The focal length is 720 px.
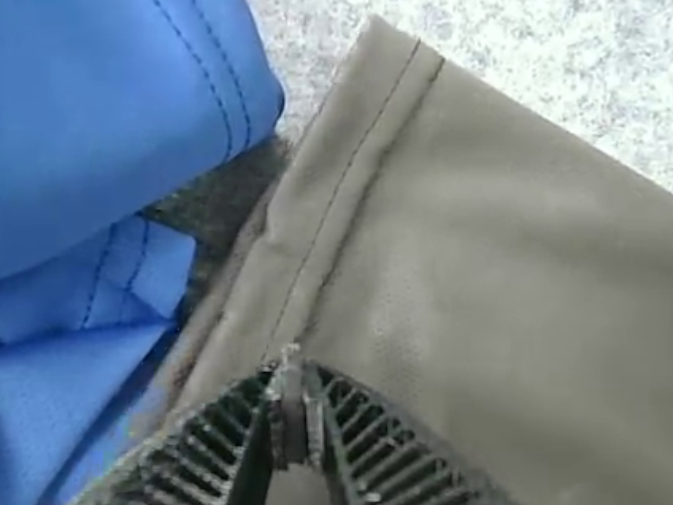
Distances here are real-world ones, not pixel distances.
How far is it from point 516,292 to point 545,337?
11 millimetres

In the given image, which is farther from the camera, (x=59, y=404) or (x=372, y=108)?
(x=372, y=108)

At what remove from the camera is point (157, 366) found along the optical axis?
0.141m

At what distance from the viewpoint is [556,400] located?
14.9 centimetres

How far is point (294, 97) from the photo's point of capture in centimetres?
16.9

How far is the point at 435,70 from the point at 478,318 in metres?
0.055

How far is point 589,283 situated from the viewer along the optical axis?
155 mm

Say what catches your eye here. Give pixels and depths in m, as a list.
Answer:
- blue shirt [13,135]: 0.100 m

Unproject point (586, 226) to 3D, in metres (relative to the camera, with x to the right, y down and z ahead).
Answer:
(0.053, -0.006, 0.155)

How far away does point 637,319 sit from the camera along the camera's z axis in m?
0.154

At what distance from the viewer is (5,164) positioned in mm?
99

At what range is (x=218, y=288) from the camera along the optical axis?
14.8cm

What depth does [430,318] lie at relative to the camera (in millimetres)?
151

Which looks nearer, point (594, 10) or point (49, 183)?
point (49, 183)

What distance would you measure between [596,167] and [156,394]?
104mm

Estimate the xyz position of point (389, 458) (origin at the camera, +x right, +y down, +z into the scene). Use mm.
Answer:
(7, 28, 99)

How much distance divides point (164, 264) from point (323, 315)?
0.034m

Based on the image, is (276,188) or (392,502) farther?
(276,188)
